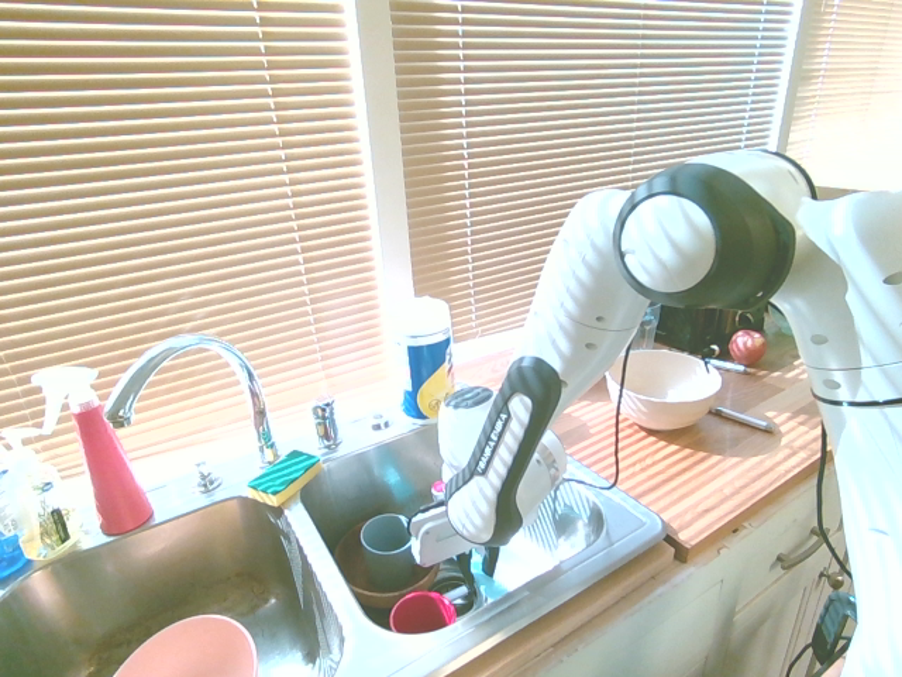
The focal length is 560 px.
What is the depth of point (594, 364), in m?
0.560
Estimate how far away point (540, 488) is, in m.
0.666
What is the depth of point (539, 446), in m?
0.589
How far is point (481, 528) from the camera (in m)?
0.628
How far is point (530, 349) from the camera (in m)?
0.571
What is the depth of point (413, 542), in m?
0.793
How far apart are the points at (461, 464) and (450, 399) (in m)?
0.087
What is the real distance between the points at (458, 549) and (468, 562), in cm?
4.3
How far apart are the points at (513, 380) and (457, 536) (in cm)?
34.2
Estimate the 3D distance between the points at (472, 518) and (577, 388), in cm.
19.4
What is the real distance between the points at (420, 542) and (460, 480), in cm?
19.2
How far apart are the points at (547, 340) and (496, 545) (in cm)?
25.1
